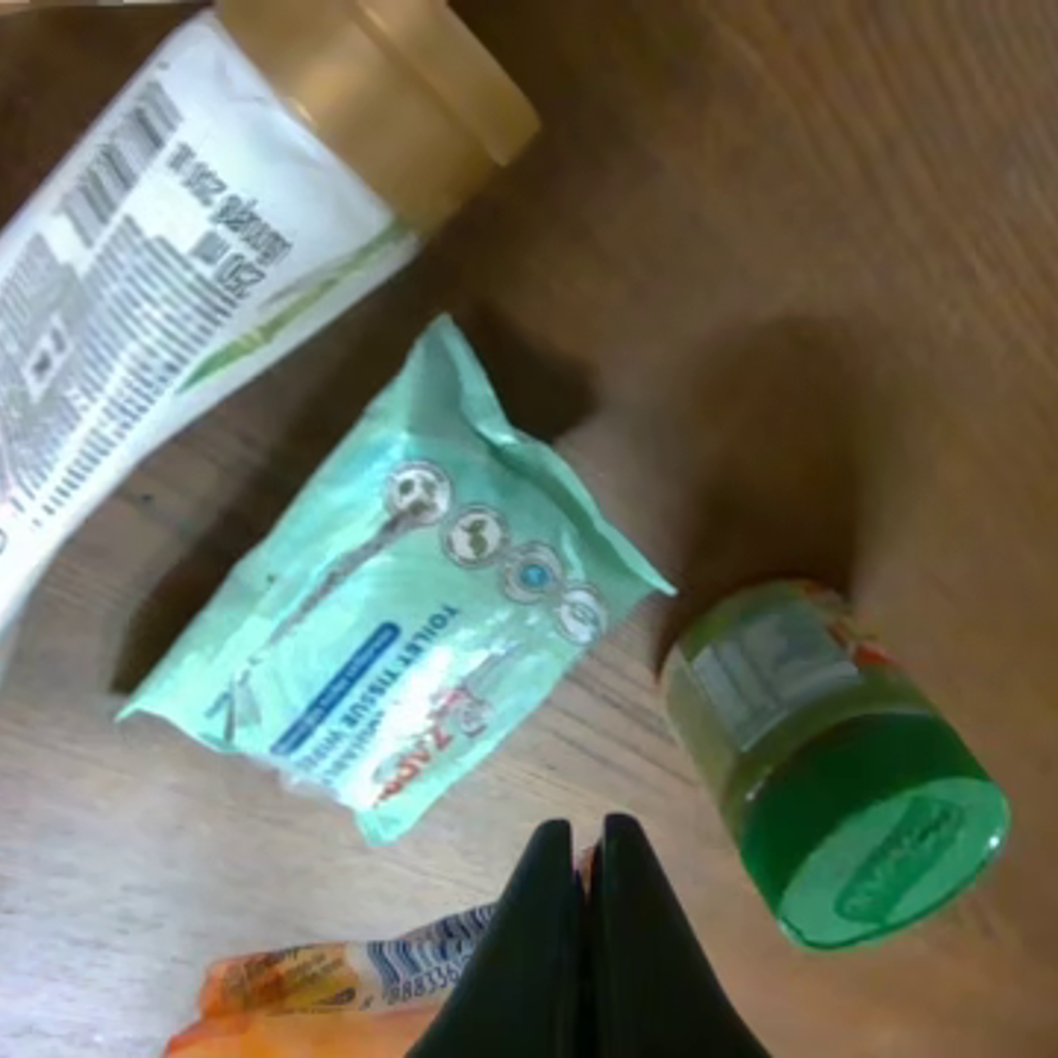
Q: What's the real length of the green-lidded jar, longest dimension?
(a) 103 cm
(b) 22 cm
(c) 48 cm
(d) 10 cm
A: (d)
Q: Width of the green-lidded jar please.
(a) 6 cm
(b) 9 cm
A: (a)
